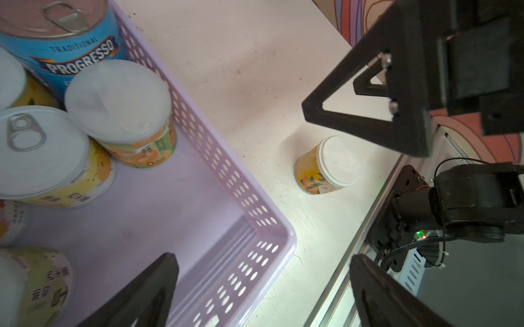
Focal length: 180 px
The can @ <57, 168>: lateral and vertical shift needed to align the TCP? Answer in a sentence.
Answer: Shift 16.6 centimetres to the left and 1.6 centimetres up.
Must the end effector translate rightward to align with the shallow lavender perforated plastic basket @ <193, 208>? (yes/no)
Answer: No.
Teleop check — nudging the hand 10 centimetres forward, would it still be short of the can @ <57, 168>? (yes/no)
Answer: No.
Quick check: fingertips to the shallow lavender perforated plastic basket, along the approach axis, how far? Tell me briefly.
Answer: 11.6 centimetres along the approach axis.
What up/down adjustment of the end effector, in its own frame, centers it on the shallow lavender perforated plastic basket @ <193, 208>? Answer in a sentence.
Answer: The up/down offset of the shallow lavender perforated plastic basket @ <193, 208> from the tool axis, in the end effector's frame, is 6.4 centimetres down.
